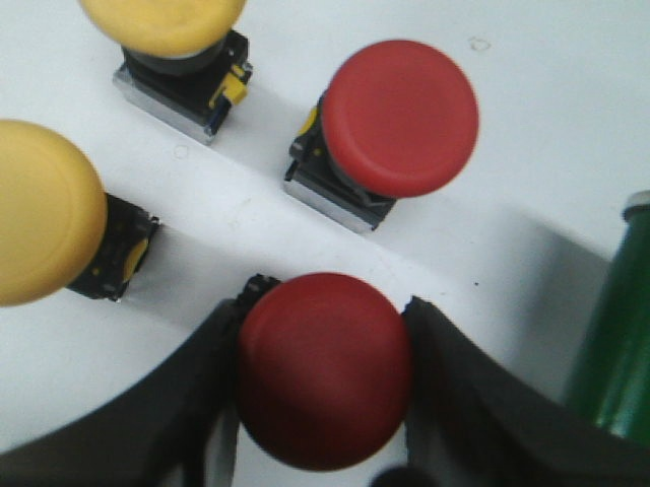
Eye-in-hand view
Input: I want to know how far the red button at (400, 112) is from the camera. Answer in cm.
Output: Approximately 12 centimetres
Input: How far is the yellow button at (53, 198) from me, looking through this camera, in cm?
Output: Approximately 10 centimetres
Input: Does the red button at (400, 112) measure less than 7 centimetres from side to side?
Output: Yes
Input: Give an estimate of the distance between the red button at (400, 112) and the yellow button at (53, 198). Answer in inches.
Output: Approximately 3 inches
